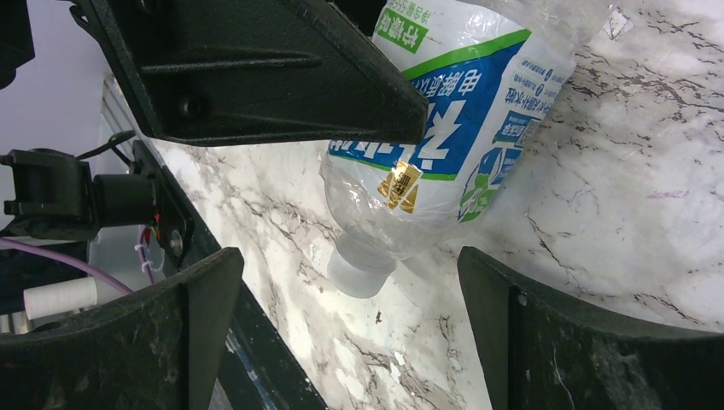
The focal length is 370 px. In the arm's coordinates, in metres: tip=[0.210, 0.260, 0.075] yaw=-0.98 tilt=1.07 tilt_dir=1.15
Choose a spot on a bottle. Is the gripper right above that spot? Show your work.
Bottle: pixel (488, 68)
Where the gripper would land: (367, 250)
Gap right in the picture ≈ 0.058 m
Gap up in the picture ≈ 0.060 m
Picture right, in the arm's axes = (cos(yaw), sin(yaw)) = (cos(-0.98), sin(-0.98)) = (0.557, -0.830)
Picture up, in the arm's axes = (-sin(yaw), cos(yaw)) = (0.830, 0.557)
Move = gap right × picture right + gap up × picture up = 0.058 × (0.557, -0.830) + 0.060 × (0.830, 0.557) = (0.082, -0.015) m
New position = tip + move = (0.210, 0.260) + (0.082, -0.015) = (0.292, 0.245) m
Length of the move = √(0.082² + (-0.015)²) = 0.083 m
Lined up (within 0.02 m)? 0.083 ≥ 0.02, so no
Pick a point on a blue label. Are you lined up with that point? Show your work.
Blue label: pixel (461, 85)
Where the gripper would land: (367, 250)
Gap right in the picture ≈ 0.051 m
Gap up in the picture ≈ 0.056 m
Picture right, in the arm's axes = (cos(yaw), sin(yaw)) = (cos(-0.98), sin(-0.98)) = (0.557, -0.830)
Picture up, in the arm's axes = (-sin(yaw), cos(yaw)) = (0.830, 0.557)
Move = gap right × picture right + gap up × picture up = 0.051 × (0.557, -0.830) + 0.056 × (0.830, 0.557) = (0.075, -0.011) m
New position = tip + move = (0.210, 0.260) + (0.075, -0.011) = (0.285, 0.249) m
Length of the move = √(0.075² + (-0.011)²) = 0.076 m
Lined up (within 0.02 m)? 0.076 ≥ 0.02, so no
